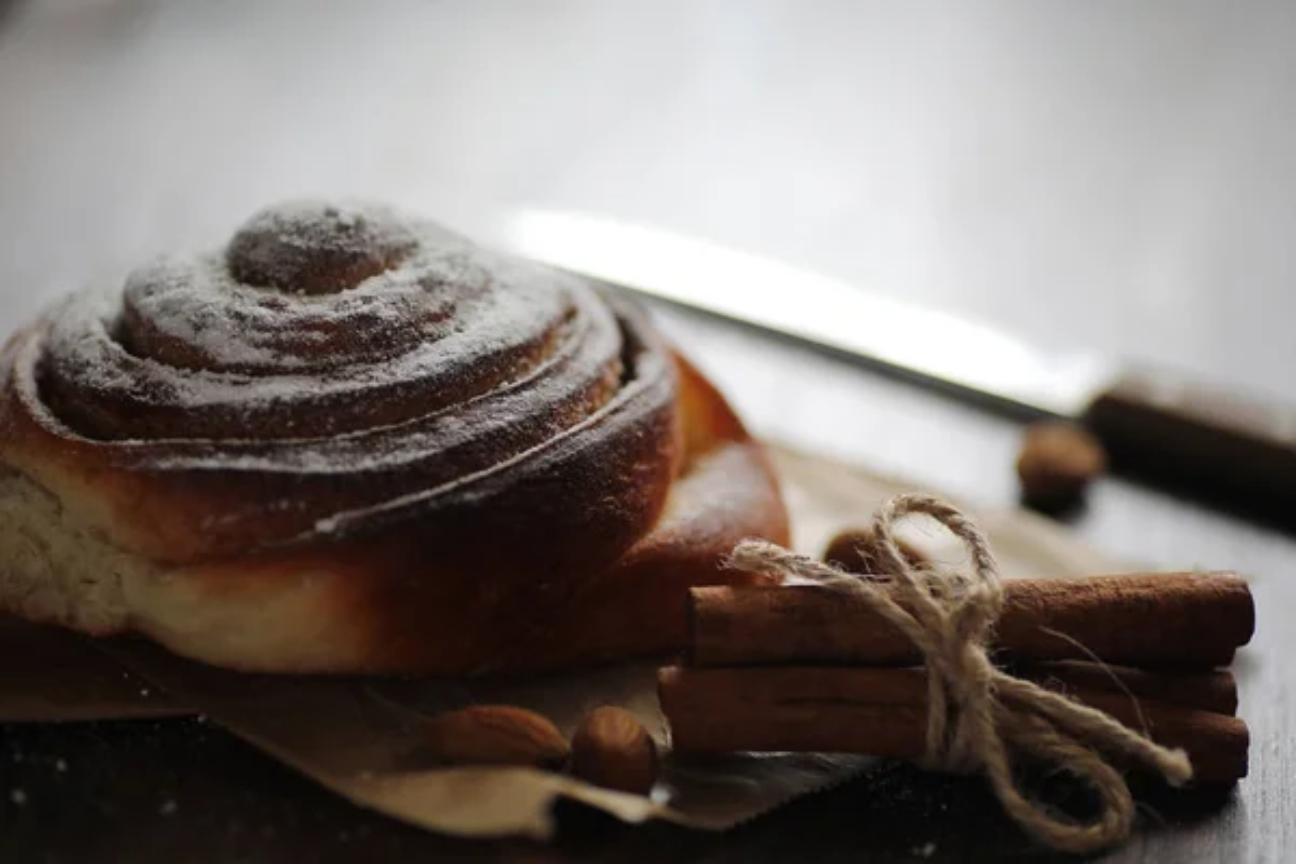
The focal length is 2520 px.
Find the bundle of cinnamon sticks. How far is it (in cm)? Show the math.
Location: (1035, 638)
Endpoints: (659, 677), (1251, 633)
Span in the image = sqrt((1251 - 659)**2 + (677 - 633)**2) = 594 px
Real span ~ 8.5 cm
Depth = focal length * real span / span in the image = 2520 * 8.5 / 594 = 36.1 cm
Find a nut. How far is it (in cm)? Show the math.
Location: (497, 737)
Endpoints: (428, 733), (567, 744)
Span in the image = sqrt((567 - 428)**2 + (744 - 733)**2) = 139 px
Real span ~ 1.9 cm
Depth = focal length * real span / span in the image = 2520 * 1.9 / 139 = 34.4 cm
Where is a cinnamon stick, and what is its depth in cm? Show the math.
Location: (888, 716)
Endpoints: (664, 703), (1247, 737)
Span in the image = sqrt((1247 - 664)**2 + (737 - 703)**2) = 584 px
Real span ~ 8.3 cm
Depth = focal length * real span / span in the image = 2520 * 8.3 / 584 = 35.8 cm
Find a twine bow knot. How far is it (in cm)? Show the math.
Location: (981, 685)
Endpoints: (770, 543), (1128, 832)
Span in the image = sqrt((1128 - 770)**2 + (832 - 543)**2) = 460 px
Real span ~ 6.5 cm
Depth = focal length * real span / span in the image = 2520 * 6.5 / 460 = 35.6 cm
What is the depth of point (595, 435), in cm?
37.6
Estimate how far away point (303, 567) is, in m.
0.35
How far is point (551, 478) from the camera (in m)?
0.37
